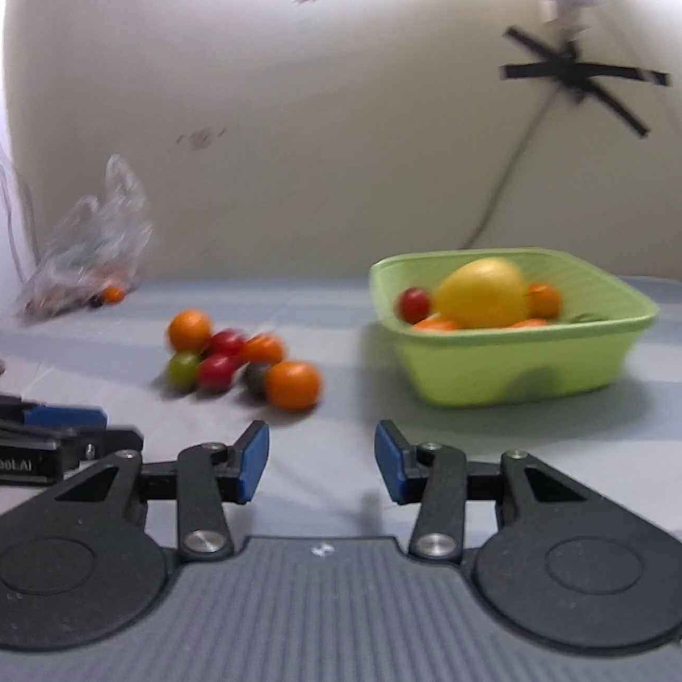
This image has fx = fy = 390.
Width-wise, the orange tomato at [292, 384] comes in at 3.2 centimetres.
The picture puts the orange tomato at [292, 384] at a depth of 21.7 centimetres.
Going straight from the light green basket at [532, 363] to the yellow lemon at [482, 294] covers 6.0 centimetres.
Looking at the red tomato at [217, 370] and the light green basket, the one further back is the red tomato.
